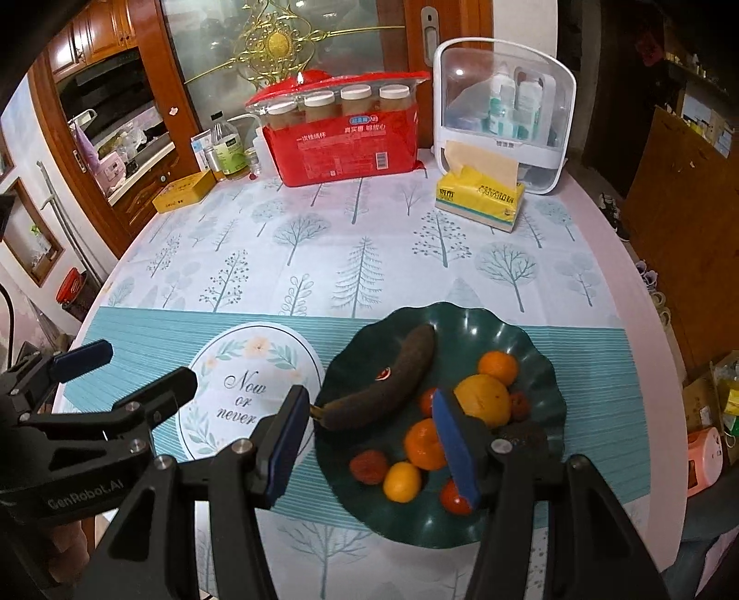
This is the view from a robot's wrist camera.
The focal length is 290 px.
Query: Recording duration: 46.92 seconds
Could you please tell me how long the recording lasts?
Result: The recording lasts 46.92 seconds.
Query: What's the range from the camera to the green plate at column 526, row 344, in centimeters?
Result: approx. 26.2 centimetres
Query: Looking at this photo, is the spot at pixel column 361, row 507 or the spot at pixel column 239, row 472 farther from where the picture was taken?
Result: the spot at pixel column 361, row 507
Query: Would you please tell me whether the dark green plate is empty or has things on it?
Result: The dark green plate has things on it.
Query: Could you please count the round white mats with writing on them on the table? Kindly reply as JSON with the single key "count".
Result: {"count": 1}
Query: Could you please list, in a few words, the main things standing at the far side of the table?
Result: Red package, clear-fronted white case, yellow pack, yellow box, bottles
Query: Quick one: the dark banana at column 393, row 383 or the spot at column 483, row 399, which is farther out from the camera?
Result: the dark banana
